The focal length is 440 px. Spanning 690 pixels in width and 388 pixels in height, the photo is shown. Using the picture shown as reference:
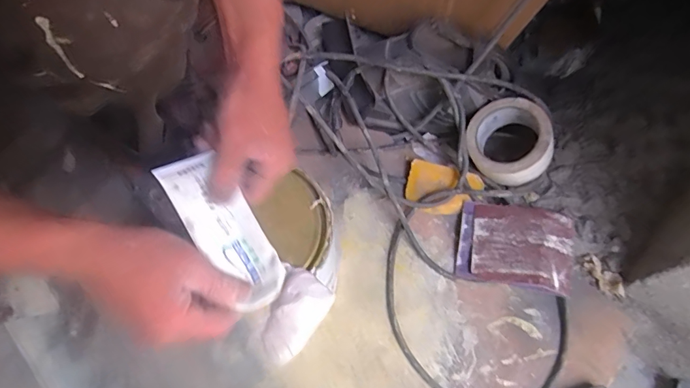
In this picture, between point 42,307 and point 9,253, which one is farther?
point 42,307

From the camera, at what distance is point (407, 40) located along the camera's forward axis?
0.583 meters

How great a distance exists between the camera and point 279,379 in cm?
50.8

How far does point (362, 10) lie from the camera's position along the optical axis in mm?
634

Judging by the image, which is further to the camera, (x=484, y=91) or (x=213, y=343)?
(x=484, y=91)

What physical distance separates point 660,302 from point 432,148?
33.6cm

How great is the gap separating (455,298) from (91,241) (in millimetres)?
414

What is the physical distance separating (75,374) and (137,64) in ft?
1.367

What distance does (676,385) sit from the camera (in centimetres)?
49.9

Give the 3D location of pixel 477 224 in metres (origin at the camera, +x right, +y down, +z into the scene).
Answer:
(0.174, 0.040, 0.577)

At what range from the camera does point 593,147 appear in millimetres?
587

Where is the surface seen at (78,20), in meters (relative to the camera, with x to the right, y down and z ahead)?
(-0.154, -0.100, 0.252)

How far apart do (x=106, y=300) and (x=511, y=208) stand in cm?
47.8

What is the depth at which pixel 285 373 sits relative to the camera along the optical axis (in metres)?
0.511

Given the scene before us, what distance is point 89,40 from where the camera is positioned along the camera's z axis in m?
0.262

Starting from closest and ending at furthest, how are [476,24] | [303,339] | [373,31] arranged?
[303,339], [476,24], [373,31]

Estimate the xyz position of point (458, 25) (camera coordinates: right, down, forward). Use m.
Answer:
(0.150, -0.223, 0.582)

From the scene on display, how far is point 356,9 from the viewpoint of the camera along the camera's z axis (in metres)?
0.638

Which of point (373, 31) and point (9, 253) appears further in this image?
point (373, 31)

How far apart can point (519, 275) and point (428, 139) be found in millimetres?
225

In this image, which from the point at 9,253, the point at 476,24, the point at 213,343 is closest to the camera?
the point at 9,253

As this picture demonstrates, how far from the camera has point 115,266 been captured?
0.928 feet

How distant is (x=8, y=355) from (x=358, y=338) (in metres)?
0.421
